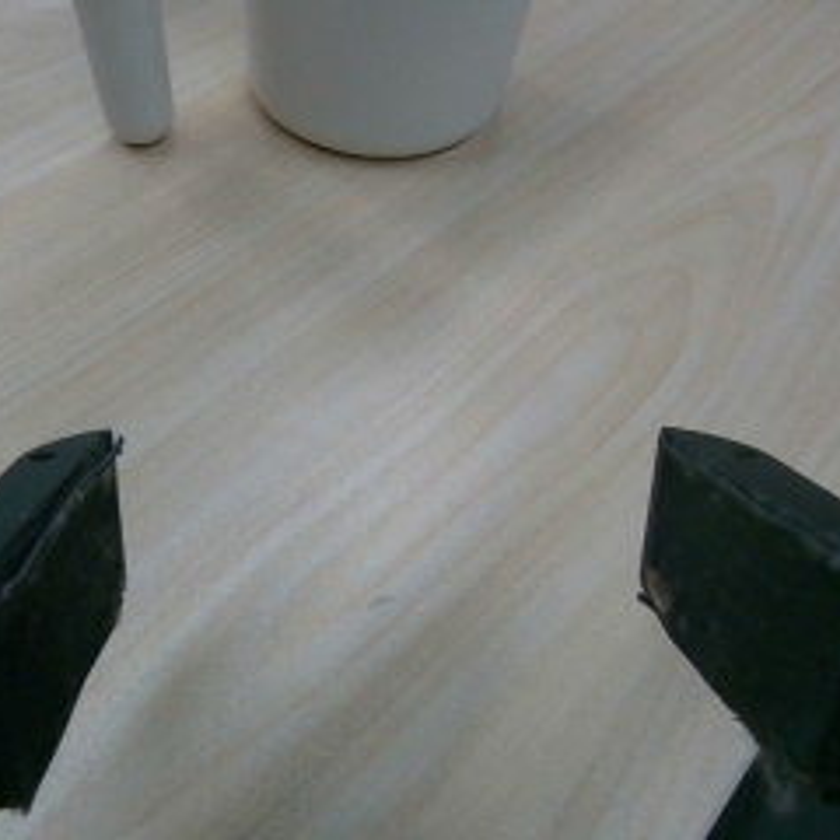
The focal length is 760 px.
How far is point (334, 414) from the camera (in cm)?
15.1
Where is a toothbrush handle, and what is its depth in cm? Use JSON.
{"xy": [127, 71], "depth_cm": 17.5}
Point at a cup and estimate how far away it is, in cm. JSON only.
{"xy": [383, 71], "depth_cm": 17.4}
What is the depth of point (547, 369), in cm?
16.0
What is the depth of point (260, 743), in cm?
11.6
